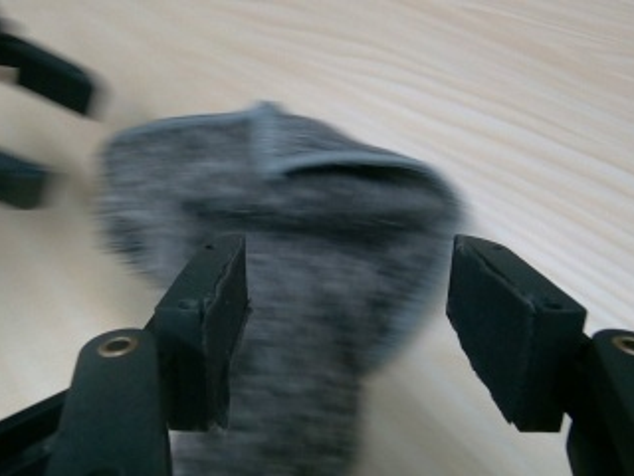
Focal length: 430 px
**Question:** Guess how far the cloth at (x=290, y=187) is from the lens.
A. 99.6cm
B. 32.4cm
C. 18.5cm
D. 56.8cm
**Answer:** C. 18.5cm

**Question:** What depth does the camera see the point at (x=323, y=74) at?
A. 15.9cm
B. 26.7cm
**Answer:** B. 26.7cm

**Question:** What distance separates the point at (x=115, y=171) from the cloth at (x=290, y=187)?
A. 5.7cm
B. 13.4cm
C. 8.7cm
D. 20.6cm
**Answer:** C. 8.7cm

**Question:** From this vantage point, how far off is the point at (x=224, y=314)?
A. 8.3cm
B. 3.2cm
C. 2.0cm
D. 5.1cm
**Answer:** A. 8.3cm

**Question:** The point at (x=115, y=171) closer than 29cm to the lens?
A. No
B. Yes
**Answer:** B. Yes

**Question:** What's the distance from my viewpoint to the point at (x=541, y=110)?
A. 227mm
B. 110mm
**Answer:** A. 227mm

